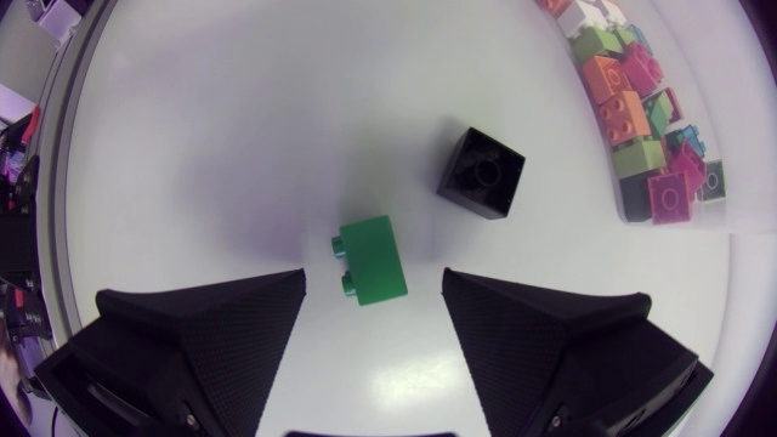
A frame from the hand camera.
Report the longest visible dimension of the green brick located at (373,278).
Approximately 3.1 cm
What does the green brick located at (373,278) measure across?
Approximately 1.8 cm
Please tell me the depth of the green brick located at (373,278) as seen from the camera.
Approximately 10.0 cm
